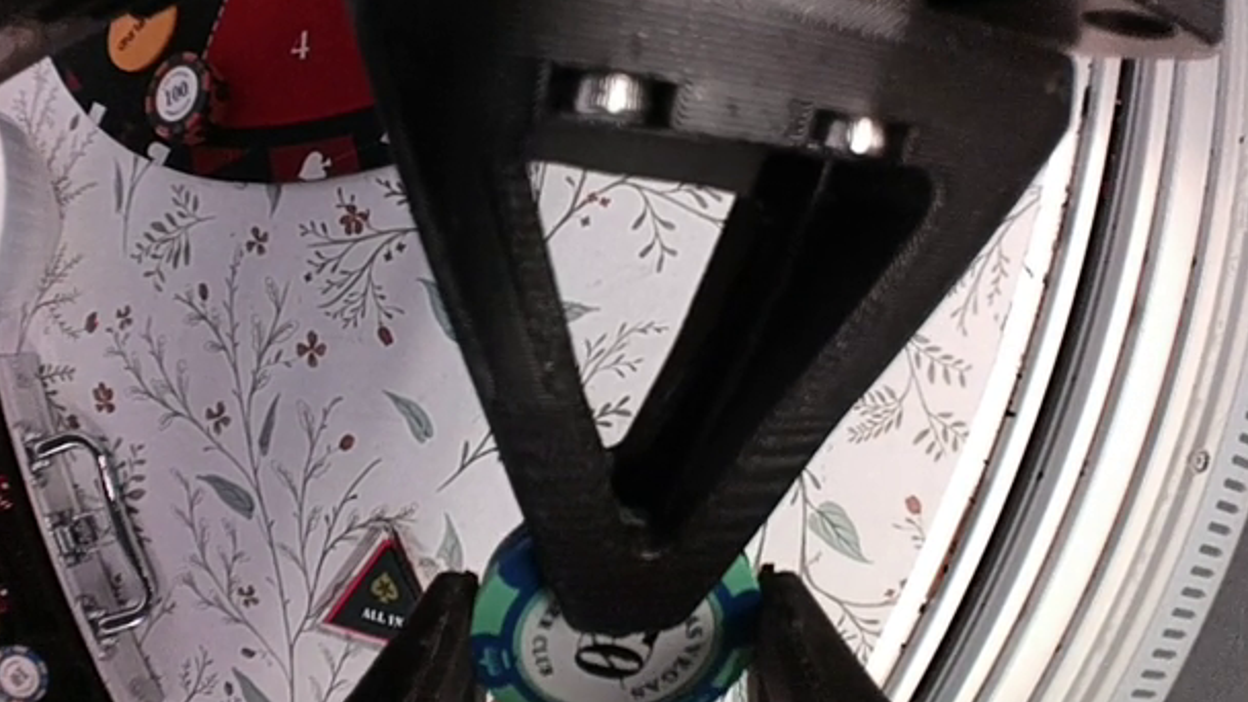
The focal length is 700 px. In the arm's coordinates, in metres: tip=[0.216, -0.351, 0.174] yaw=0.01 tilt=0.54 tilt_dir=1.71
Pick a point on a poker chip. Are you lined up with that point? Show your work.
Poker chip: at (590, 686)
Spot straight below the gripper: (615, 605)
Offset right in the picture: about -0.003 m
Offset up in the picture: about -0.008 m
Picture right, in the arm's axes = (cos(yaw), sin(yaw)) = (cos(0.01), sin(0.01)) = (1.000, 0.010)
Picture up, in the arm's axes = (-sin(yaw), cos(yaw)) = (-0.010, 1.000)
Move = offset right * picture right + offset up * picture up = -0.003 * (1.000, 0.010) + (-0.008) * (-0.010, 1.000) = (-0.003, -0.008) m
New position = tip + move = (0.216, -0.351) + (-0.003, -0.008) = (0.213, -0.359) m
Length of the move = sqrt((-0.003)^2 + (-0.008)^2) = 0.009 m
Lined up (within 0.02 m)? 0.009 < 0.02, so yes
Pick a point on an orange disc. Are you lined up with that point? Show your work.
Orange disc: at (138, 40)
Spot straight below the gripper: (615, 605)
Offset right in the picture: about -0.258 m
Offset up in the picture: about 0.178 m
Picture right, in the arm's axes = (cos(yaw), sin(yaw)) = (cos(0.01), sin(0.01)) = (1.000, 0.010)
Picture up, in the arm's axes = (-sin(yaw), cos(yaw)) = (-0.010, 1.000)
Move = offset right * picture right + offset up * picture up = -0.258 * (1.000, 0.010) + 0.178 * (-0.010, 1.000) = (-0.260, 0.175) m
New position = tip + move = (0.216, -0.351) + (-0.260, 0.175) = (-0.044, -0.176) m
Length of the move = sqrt((-0.260)^2 + 0.175^2) = 0.313 m
Lined up (within 0.02 m)? 0.313 >= 0.02, so no
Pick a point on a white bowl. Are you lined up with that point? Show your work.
White bowl: at (11, 208)
Spot straight below the gripper: (615, 605)
Offset right in the picture: about -0.279 m
Offset up in the picture: about 0.084 m
Picture right, in the arm's axes = (cos(yaw), sin(yaw)) = (cos(0.01), sin(0.01)) = (1.000, 0.010)
Picture up, in the arm's axes = (-sin(yaw), cos(yaw)) = (-0.010, 1.000)
Move = offset right * picture right + offset up * picture up = -0.279 * (1.000, 0.010) + 0.084 * (-0.010, 1.000) = (-0.280, 0.081) m
New position = tip + move = (0.216, -0.351) + (-0.280, 0.081) = (-0.064, -0.270) m
Length of the move = sqrt((-0.280)^2 + 0.081^2) = 0.291 m
Lined up (within 0.02 m)? 0.291 >= 0.02, so no
